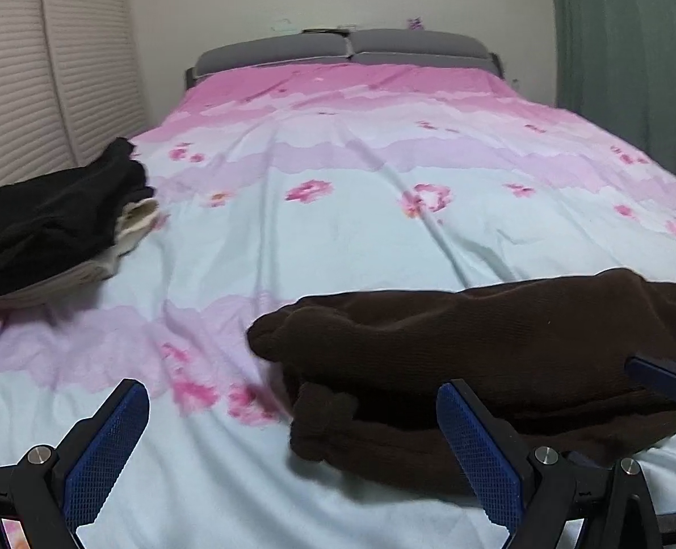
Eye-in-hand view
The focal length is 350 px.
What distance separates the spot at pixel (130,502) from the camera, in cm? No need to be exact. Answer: 15 cm
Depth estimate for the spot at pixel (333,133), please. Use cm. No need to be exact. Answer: 67 cm
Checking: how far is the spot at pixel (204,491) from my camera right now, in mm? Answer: 158 mm
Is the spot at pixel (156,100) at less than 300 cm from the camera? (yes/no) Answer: Yes
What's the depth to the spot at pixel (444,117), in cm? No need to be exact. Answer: 79 cm
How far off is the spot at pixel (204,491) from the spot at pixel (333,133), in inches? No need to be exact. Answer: 26 in
